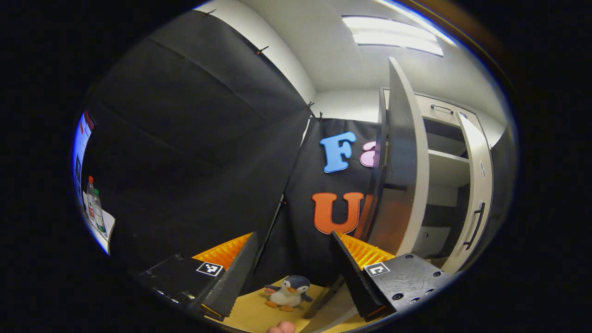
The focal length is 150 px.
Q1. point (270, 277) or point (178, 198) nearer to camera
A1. Point (178, 198) is the nearer one.

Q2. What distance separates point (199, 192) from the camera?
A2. 52.5cm.

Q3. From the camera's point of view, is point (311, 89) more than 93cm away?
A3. yep

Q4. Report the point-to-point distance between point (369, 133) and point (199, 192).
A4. It's about 119.9cm.

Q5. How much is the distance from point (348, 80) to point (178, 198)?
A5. Around 269.5cm, point to point.

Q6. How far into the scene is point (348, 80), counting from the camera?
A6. I'd say 193.7cm.

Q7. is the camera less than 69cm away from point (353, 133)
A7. nope

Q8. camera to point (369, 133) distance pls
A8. It's about 104.0cm away.

